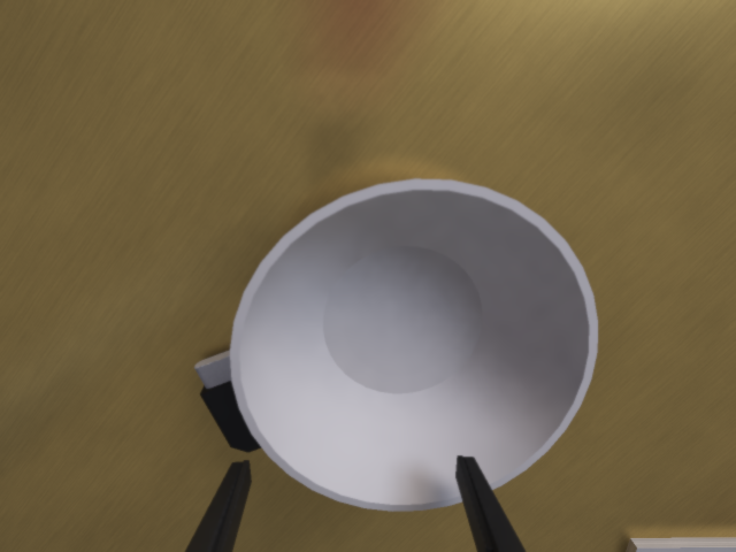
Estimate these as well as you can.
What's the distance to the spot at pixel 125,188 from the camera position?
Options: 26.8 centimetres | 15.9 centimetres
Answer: 15.9 centimetres
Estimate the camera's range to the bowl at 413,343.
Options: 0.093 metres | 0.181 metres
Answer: 0.181 metres
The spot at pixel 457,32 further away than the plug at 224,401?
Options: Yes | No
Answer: No
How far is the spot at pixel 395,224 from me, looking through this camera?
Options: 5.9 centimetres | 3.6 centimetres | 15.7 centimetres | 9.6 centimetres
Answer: 15.7 centimetres
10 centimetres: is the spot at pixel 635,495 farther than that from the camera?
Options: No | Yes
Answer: Yes
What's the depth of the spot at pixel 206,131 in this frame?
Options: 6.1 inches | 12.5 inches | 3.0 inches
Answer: 6.1 inches
